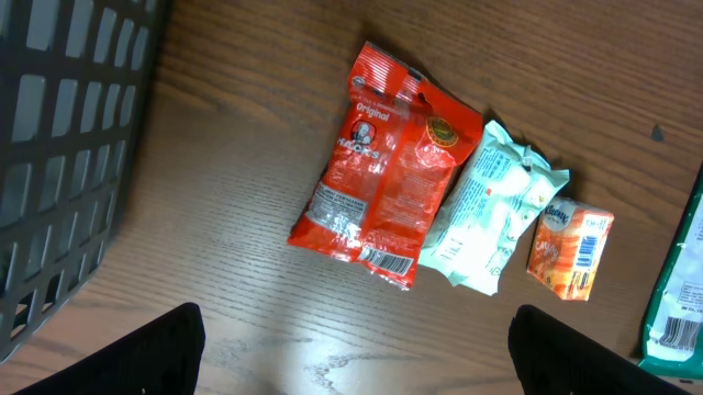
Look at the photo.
- In which lateral direction, left or right, does the snack bag at <411, 131> sit relative to the gripper?
- For the snack bag at <411, 131>, it's right.
- How far away from the viewer does the snack bag at <411, 131> sit? In centimetres, please. No need to be exact.
- 26 cm from the camera.
